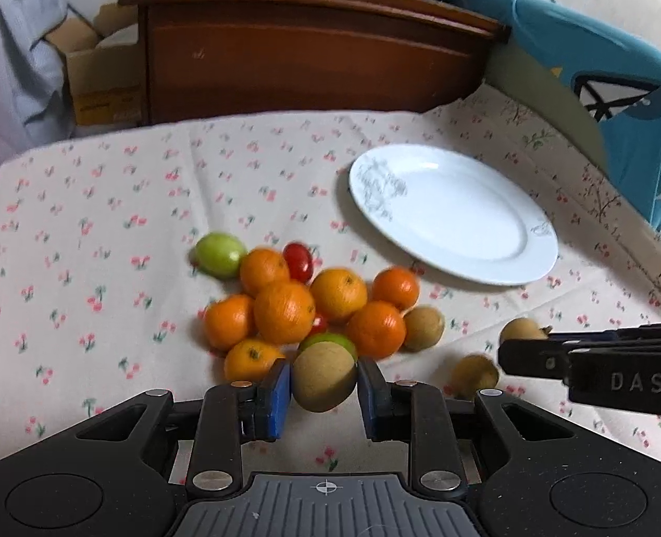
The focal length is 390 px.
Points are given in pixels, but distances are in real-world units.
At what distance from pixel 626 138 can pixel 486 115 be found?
0.664 feet

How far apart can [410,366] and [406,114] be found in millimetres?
373

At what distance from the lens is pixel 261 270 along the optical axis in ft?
0.745

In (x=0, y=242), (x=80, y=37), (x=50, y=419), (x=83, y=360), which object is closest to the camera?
(x=50, y=419)

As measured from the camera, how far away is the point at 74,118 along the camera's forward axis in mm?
508

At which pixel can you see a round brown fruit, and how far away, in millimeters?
[322,390], 140 millimeters

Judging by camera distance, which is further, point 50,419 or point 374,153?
point 374,153

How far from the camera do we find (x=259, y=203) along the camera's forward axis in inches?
12.09

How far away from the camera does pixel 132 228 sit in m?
0.264

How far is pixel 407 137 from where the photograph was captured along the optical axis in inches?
17.71

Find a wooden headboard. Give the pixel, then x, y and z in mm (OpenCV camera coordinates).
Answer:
[306, 54], at (-29, -258, 420)

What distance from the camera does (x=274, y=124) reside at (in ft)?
1.337

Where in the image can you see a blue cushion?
(639, 86)

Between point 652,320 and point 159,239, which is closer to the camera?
point 159,239

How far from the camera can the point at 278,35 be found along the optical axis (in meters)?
0.394

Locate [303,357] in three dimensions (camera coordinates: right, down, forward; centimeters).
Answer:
(-1.0, 3.4, 14.7)

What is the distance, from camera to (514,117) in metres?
0.424

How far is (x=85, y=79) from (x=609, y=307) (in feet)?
2.385

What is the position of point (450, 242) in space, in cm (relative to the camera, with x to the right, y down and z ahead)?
(9.9, -2.1, 30.9)

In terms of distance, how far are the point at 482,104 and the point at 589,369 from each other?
462 mm
